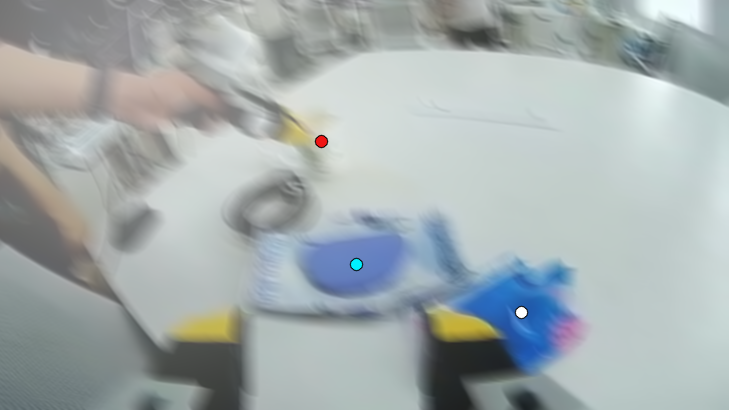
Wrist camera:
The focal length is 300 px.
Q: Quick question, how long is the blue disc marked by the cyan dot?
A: 3.9 in
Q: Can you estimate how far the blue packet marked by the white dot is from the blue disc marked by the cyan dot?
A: 6.4 in
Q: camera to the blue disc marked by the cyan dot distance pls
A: 11.3 in
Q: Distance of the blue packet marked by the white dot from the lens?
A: 7.4 in
